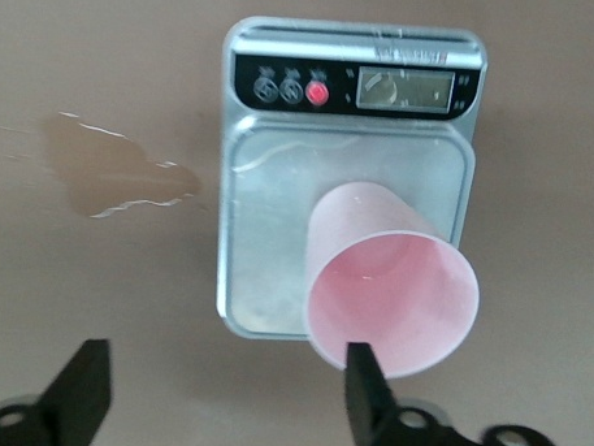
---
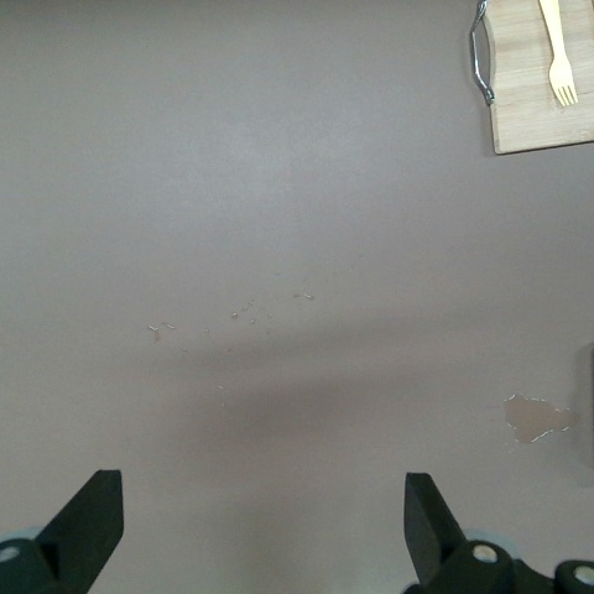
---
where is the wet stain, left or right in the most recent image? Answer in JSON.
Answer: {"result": "right"}
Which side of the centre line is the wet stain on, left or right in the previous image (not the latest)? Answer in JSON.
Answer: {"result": "left"}
